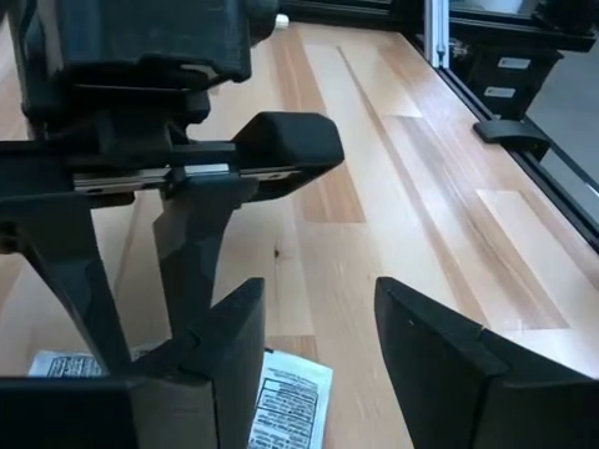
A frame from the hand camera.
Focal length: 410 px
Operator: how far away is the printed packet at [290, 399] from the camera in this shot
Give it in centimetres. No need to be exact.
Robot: 15 cm.
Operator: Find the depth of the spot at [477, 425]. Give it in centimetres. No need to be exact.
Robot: 6 cm.
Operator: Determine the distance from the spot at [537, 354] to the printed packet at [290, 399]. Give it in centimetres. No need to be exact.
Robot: 11 cm.
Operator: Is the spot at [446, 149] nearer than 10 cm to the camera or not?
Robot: No.
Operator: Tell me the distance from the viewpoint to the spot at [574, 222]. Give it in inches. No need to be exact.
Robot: 11 in.
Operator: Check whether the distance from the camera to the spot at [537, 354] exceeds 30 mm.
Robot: Yes.
